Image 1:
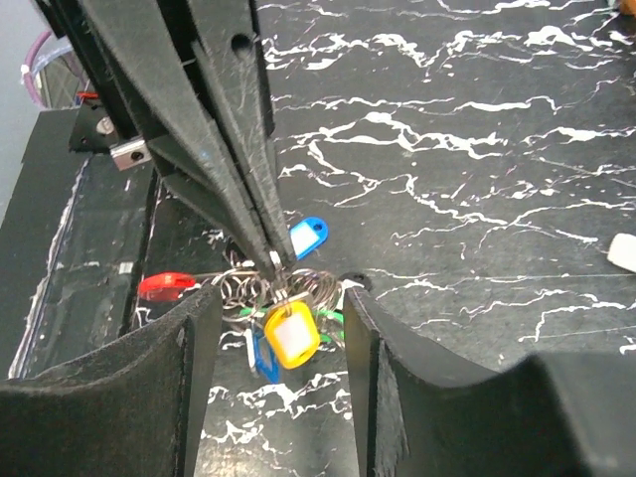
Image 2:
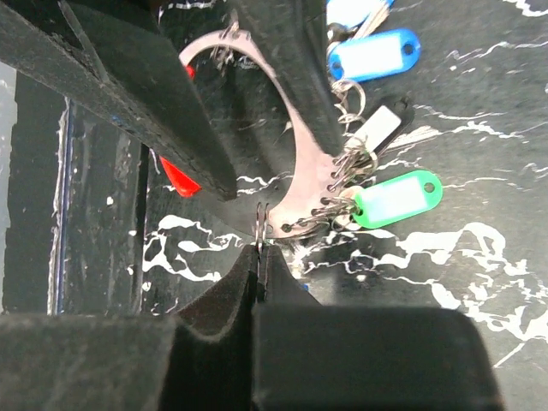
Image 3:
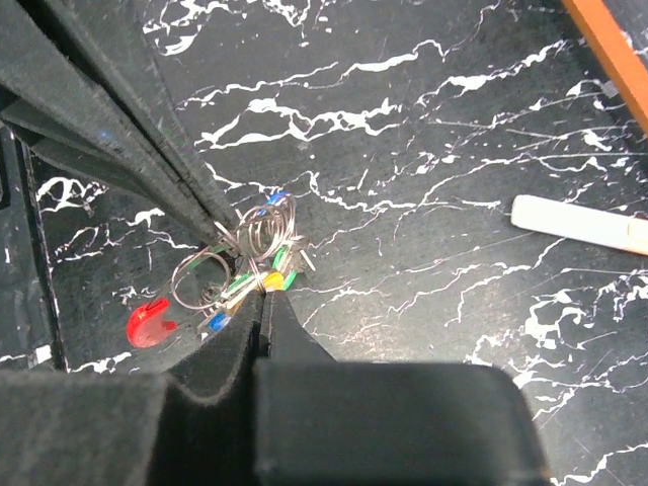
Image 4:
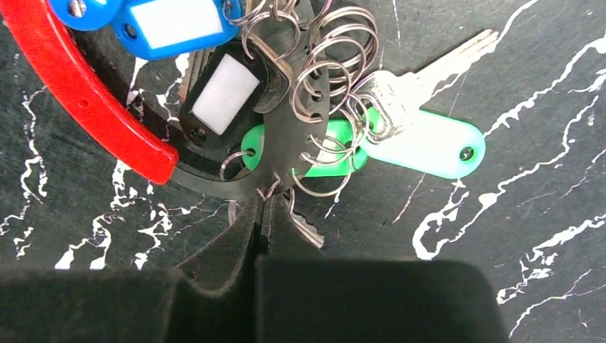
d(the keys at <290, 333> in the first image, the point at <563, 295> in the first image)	21.6 cm
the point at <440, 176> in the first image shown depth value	34.2 cm
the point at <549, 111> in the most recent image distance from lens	14.1 cm
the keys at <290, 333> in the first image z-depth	16.1 cm
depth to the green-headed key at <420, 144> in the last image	14.5 cm
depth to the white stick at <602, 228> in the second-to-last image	31.5 cm
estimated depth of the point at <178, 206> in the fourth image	17.3 cm
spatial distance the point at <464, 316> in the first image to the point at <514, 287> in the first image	4.1 cm
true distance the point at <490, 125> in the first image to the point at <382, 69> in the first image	11.4 cm
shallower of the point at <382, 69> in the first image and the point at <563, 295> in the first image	the point at <563, 295> in the first image
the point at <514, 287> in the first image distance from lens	29.4 cm
